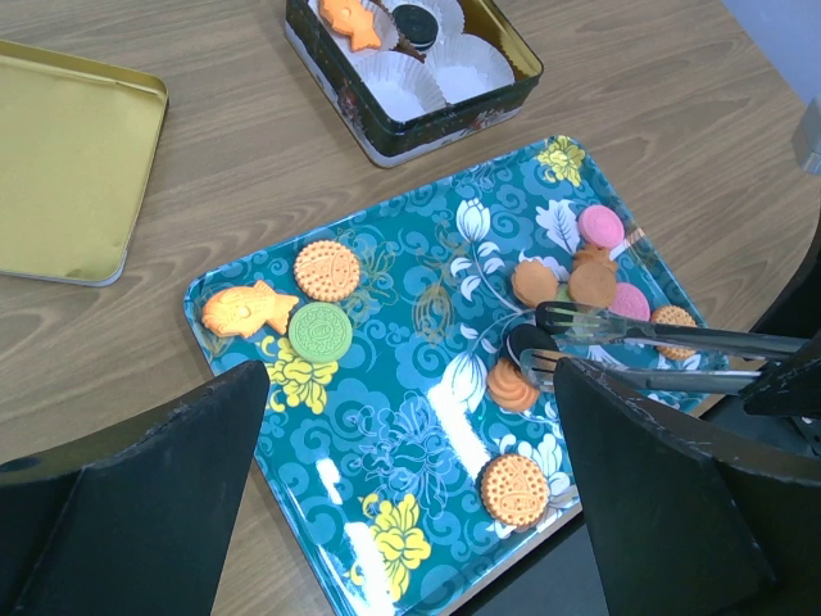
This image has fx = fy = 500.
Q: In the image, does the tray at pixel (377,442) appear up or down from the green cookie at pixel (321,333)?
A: Down
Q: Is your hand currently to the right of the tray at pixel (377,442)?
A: Yes
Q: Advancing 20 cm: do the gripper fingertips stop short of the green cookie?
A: No
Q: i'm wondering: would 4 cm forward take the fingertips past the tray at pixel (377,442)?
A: No
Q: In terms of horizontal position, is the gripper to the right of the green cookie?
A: Yes
